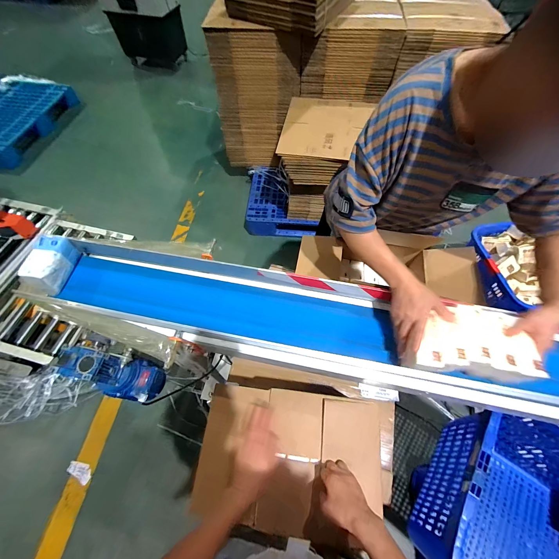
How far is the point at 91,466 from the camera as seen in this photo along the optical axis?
108.7 cm

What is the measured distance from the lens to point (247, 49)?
4.120 ft

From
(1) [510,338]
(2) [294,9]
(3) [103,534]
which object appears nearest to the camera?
(1) [510,338]

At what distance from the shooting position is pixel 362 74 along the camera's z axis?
4.246ft

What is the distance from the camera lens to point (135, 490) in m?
1.062

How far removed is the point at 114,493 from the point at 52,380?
1.927ft

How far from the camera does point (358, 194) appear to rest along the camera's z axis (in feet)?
1.815

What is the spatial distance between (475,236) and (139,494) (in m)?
1.995

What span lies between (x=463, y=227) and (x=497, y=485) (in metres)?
1.482

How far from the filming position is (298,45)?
49.35 inches

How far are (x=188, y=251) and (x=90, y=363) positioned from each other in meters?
0.366

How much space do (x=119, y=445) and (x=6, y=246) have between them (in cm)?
95.1

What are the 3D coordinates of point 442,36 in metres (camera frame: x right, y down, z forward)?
(0.761, -1.135, 1.211)

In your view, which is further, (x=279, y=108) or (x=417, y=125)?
(x=279, y=108)

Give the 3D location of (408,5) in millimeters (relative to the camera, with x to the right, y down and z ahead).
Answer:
(643, -1364, 1291)

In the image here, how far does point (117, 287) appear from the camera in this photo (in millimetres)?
650

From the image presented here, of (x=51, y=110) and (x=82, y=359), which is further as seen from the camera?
(x=51, y=110)

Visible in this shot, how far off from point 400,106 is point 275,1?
3.806ft

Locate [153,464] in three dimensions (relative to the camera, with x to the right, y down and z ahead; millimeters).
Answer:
(-540, 793, 1110)

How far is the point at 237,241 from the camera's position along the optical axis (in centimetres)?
182.9

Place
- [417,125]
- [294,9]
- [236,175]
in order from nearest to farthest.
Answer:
[417,125], [294,9], [236,175]

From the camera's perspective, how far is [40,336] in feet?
2.953

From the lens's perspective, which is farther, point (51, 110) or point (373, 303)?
point (51, 110)
